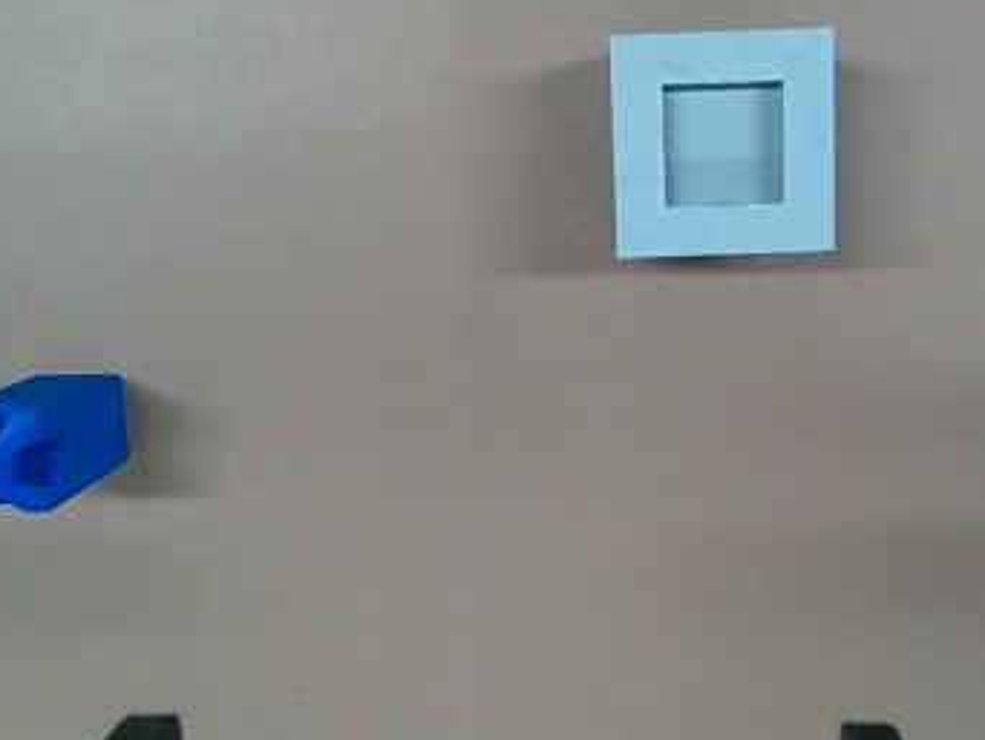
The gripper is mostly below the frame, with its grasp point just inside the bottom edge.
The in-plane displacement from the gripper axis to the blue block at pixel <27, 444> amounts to 24 centimetres to the left and 3 centimetres down.
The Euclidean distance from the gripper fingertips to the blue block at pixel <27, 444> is 39 centimetres.
